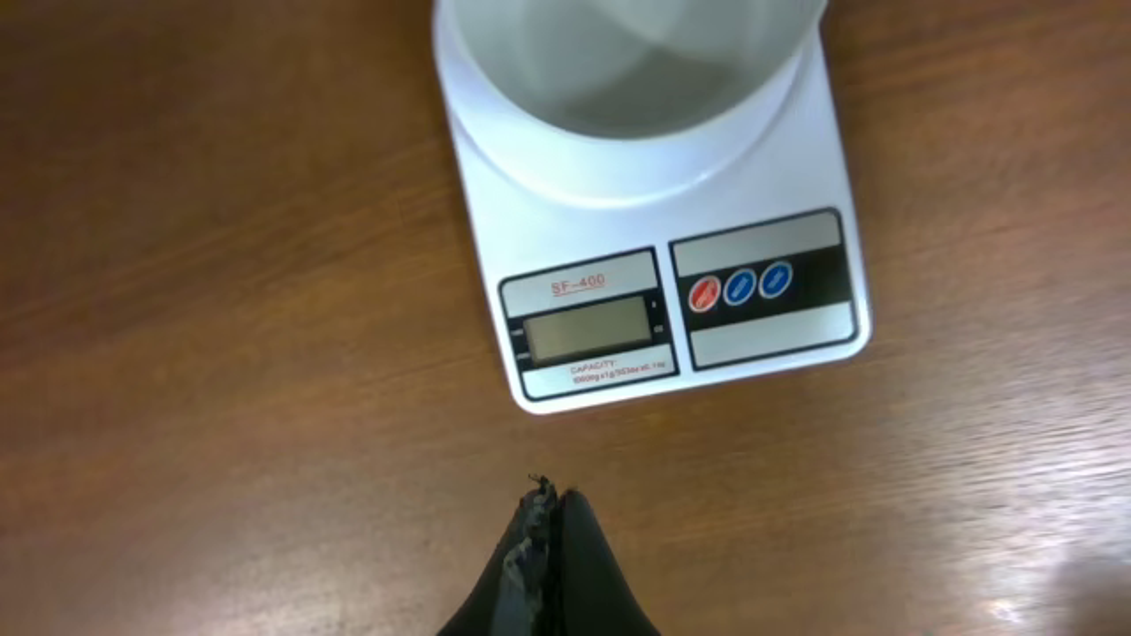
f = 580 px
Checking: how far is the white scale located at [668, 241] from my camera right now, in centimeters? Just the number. 23.6
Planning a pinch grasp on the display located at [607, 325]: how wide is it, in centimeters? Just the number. 1.8
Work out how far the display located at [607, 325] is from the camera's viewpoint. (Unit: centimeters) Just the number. 24.4
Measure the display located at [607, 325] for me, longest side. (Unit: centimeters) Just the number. 5.2
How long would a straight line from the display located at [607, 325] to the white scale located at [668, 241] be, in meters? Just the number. 0.044
